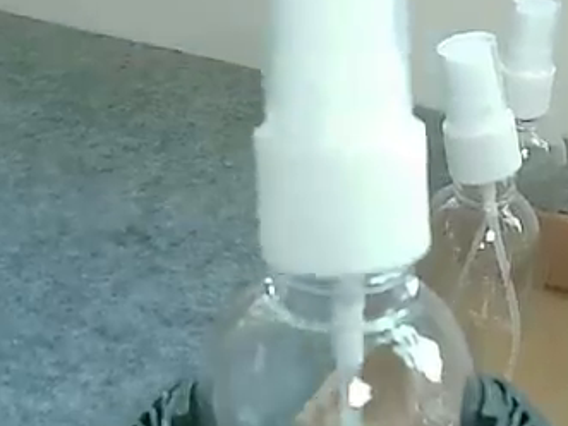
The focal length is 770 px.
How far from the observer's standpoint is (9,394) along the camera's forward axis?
0.320 metres

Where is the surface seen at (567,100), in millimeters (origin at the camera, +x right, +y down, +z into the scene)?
(168, -67, 449)

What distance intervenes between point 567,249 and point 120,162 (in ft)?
0.851

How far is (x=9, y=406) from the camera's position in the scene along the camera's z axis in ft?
1.030

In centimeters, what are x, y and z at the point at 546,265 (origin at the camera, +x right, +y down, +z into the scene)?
(11.9, 2.4, 34.0)

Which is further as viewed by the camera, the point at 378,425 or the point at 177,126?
the point at 177,126

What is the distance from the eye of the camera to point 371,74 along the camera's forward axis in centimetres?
8.7

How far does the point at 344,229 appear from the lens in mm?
93

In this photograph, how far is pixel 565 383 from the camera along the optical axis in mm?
297

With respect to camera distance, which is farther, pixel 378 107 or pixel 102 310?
pixel 102 310

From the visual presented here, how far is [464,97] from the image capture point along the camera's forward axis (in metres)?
0.220

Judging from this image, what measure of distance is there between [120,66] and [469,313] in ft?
1.264

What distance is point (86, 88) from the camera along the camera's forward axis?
54.6cm

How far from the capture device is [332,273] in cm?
9.6

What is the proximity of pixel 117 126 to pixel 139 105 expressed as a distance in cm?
2.8

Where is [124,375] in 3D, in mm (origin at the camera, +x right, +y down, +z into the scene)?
(-65, 66, 323)

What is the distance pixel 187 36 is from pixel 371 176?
511mm

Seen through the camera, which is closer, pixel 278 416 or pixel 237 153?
pixel 278 416

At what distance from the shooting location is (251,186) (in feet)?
1.423

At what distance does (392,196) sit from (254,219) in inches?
12.46

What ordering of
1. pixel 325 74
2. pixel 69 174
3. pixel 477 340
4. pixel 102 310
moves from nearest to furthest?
1. pixel 325 74
2. pixel 477 340
3. pixel 102 310
4. pixel 69 174

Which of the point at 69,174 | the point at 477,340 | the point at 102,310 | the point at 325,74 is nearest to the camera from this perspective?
the point at 325,74

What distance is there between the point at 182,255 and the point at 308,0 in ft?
1.014
